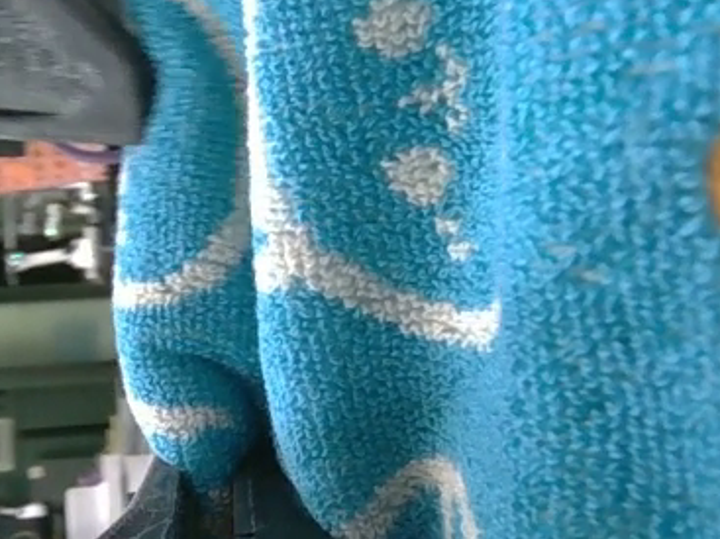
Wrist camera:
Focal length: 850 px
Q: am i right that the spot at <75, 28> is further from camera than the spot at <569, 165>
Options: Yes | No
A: Yes
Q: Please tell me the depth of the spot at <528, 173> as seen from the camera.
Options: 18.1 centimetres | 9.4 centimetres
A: 9.4 centimetres
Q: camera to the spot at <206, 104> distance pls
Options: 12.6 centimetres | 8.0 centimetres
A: 12.6 centimetres
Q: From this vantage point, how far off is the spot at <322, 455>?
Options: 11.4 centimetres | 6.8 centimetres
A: 11.4 centimetres
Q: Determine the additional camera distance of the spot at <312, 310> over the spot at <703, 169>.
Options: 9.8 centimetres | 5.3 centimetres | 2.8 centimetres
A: 2.8 centimetres
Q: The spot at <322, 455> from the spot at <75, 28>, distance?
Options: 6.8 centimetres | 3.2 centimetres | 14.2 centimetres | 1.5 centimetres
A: 6.8 centimetres
